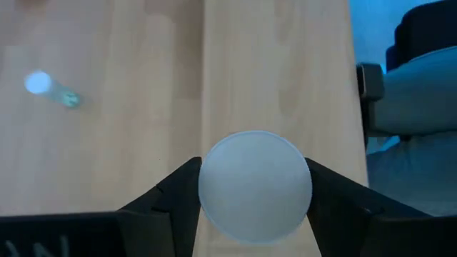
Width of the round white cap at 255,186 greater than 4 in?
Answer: No.
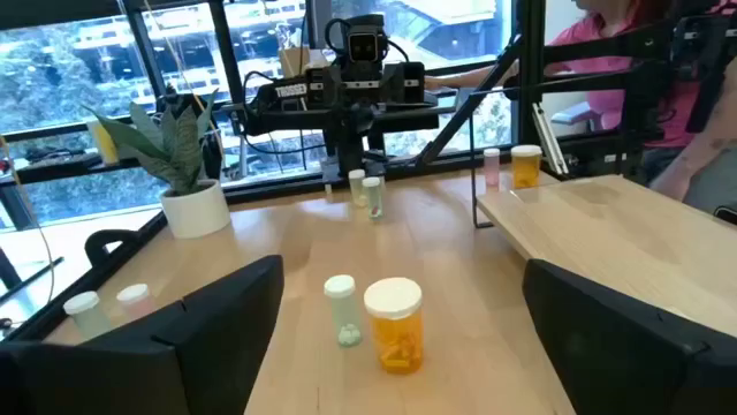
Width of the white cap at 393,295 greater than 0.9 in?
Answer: Yes.
